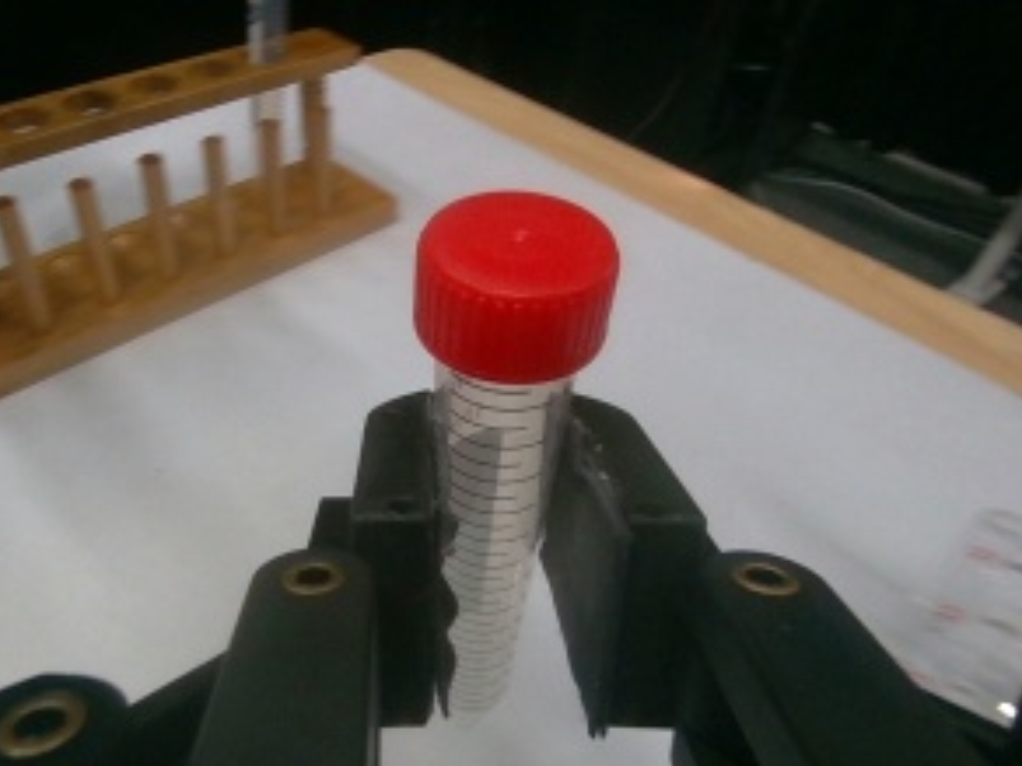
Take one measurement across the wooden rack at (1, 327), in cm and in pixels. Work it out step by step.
Physical size ≈ 10.6 cm
Edge pixels: (77, 90), (141, 329)
Size in the image = √((141 − 77)² + (329 − 90)²) = 247 px
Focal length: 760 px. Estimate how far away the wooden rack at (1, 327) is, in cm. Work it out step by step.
Depth = focal length × physical size / size in the image = 760 × 10.6 / 247 = 32.6 cm
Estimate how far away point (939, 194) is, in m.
1.855
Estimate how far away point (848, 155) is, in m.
1.968
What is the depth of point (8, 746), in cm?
5.4
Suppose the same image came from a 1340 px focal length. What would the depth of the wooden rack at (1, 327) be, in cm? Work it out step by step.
Depth = focal length × physical size / size in the image = 1340 × 10.6 / 247 = 57.5 cm
